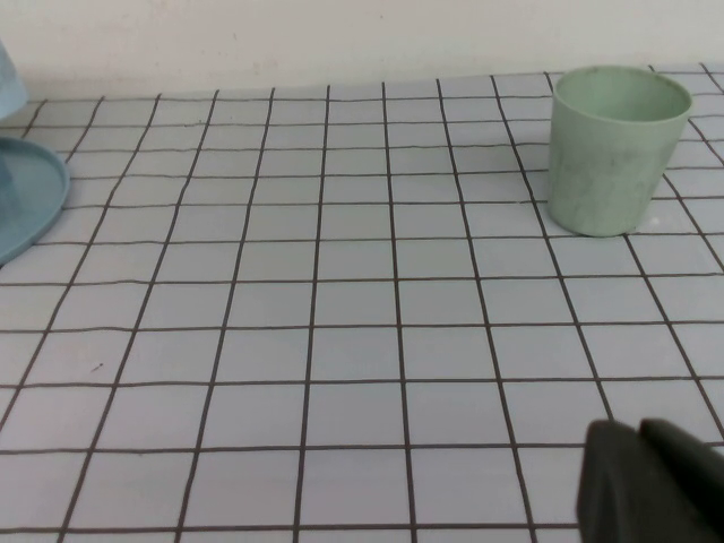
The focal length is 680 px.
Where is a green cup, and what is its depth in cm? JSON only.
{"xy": [615, 147], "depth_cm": 36.4}
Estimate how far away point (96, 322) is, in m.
0.357
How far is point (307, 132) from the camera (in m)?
0.504
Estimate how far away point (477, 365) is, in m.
0.334
